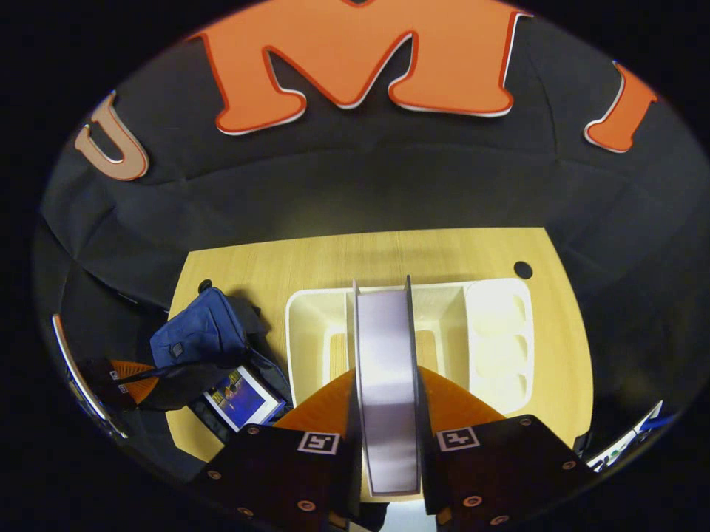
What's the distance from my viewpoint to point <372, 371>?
11.5 cm

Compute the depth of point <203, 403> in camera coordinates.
36.4 cm

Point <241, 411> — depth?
34.1 cm

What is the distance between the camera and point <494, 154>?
29.0 cm

